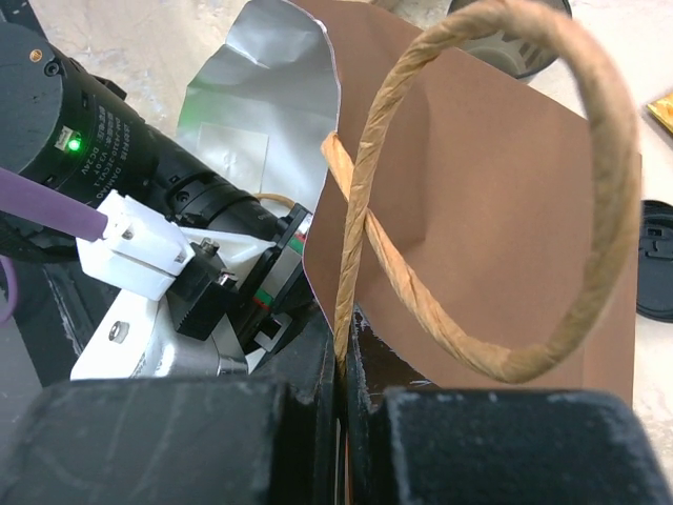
From the look of it, pixel (106,183) is 15.3 centimeters from the camera.
From the look of it, pixel (224,199) is 18.7 centimeters from the camera.
From the look of it, pixel (636,401) is 34.6 centimeters from the camera.
From the look of it, pixel (139,211) is 9.0 centimeters from the camera.
From the look of it, pixel (262,215) is 18.8 centimeters from the camera.
From the look of it, pixel (24,162) is 11.9 centimeters from the camera.
